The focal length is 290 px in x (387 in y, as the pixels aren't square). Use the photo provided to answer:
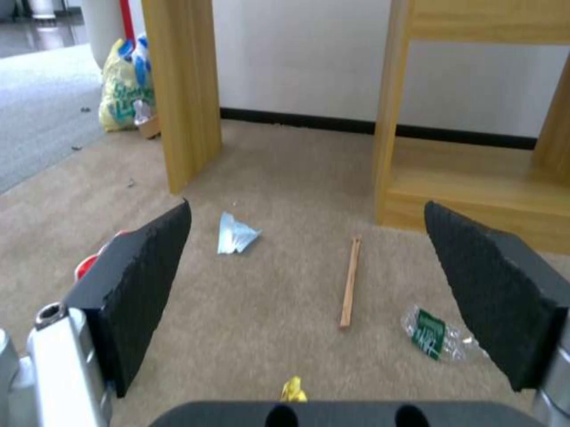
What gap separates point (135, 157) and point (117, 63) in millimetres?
425

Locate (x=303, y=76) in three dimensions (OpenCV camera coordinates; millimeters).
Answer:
(85, -491, 1370)

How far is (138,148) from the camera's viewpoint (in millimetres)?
1247

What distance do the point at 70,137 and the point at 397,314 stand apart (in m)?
1.518

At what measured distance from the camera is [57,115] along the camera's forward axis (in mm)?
1562

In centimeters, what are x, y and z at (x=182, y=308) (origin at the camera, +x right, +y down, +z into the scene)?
(-22.3, 15.5, 62.4)

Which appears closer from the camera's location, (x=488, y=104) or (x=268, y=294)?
(x=268, y=294)

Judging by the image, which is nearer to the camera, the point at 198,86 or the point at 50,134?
the point at 198,86

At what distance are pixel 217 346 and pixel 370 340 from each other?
0.301 metres

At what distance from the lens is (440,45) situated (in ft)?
3.906

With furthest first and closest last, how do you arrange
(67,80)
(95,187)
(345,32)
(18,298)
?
(67,80)
(345,32)
(95,187)
(18,298)

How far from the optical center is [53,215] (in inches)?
34.50

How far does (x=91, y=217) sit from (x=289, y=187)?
2.037 ft

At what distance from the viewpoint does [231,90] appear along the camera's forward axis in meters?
1.474

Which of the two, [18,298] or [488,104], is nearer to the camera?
[18,298]

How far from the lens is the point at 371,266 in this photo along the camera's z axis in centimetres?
71.9

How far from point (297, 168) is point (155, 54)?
1.817 ft

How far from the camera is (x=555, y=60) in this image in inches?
44.10

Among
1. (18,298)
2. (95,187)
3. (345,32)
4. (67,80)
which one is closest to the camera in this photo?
(18,298)

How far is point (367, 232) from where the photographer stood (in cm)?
81.6

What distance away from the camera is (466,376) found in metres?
0.512

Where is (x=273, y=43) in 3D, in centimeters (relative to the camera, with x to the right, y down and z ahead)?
(-5.6, -59.9, 135.0)

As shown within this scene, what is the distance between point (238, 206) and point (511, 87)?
118.3 centimetres
